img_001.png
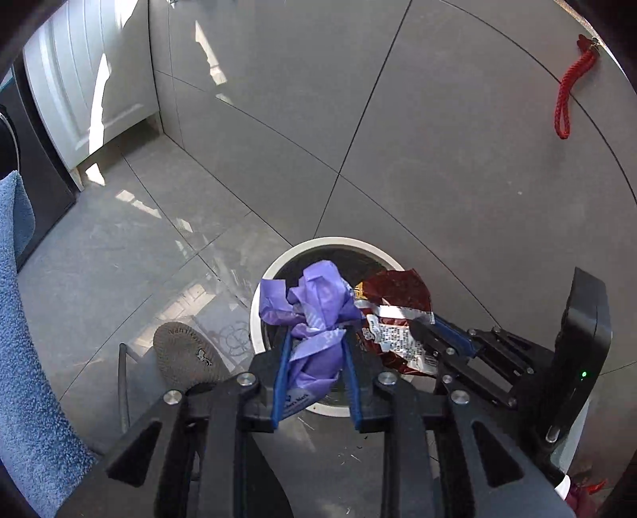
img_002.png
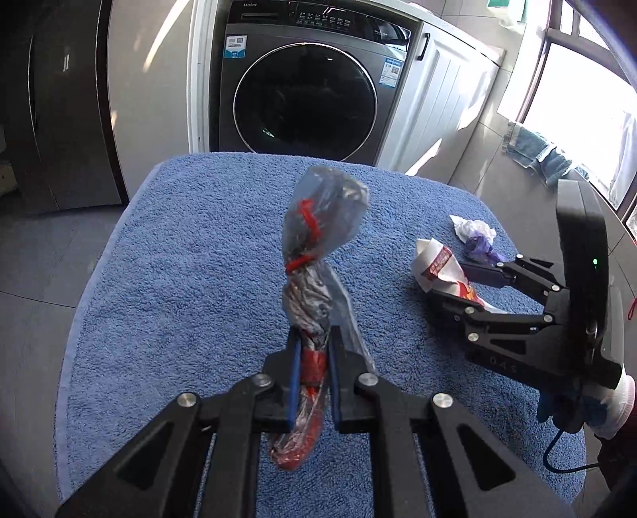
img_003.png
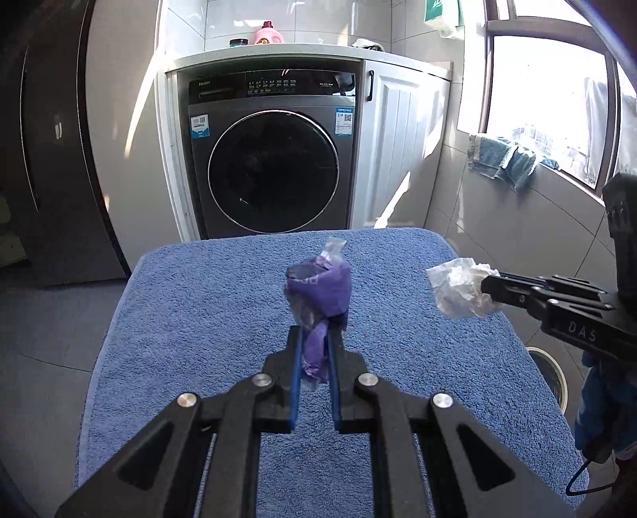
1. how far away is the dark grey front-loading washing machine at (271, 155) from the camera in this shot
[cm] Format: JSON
{"answer_cm": 77.9}
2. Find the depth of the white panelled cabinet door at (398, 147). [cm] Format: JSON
{"answer_cm": 87.4}
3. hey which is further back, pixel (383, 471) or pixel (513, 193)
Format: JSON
{"answer": "pixel (513, 193)"}
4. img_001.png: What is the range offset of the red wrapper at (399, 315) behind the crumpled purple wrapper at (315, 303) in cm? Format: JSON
{"answer_cm": 5.3}
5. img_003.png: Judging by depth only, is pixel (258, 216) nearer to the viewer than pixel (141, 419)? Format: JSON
{"answer": false}
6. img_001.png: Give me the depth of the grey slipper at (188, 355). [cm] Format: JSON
{"answer_cm": 41.5}
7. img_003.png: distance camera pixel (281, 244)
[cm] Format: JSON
{"answer_cm": 41.0}
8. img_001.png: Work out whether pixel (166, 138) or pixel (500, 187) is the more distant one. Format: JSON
{"answer": "pixel (166, 138)"}
